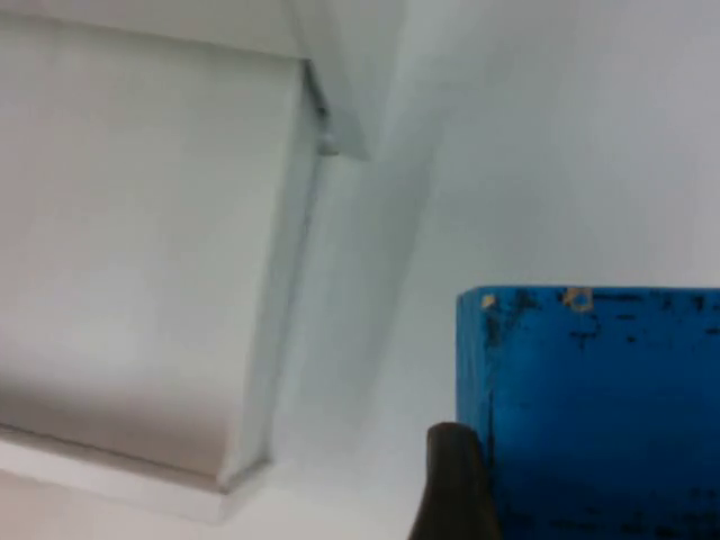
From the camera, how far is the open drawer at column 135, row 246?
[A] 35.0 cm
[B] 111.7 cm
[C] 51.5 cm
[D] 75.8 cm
A
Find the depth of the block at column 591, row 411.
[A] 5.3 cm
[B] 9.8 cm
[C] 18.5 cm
B
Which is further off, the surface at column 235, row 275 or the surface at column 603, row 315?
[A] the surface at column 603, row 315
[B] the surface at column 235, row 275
B
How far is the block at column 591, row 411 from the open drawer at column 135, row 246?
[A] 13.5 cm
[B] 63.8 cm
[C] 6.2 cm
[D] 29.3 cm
D
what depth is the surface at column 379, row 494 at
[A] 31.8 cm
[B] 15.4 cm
A
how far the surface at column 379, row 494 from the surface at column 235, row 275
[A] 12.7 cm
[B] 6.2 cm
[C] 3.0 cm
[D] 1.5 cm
A
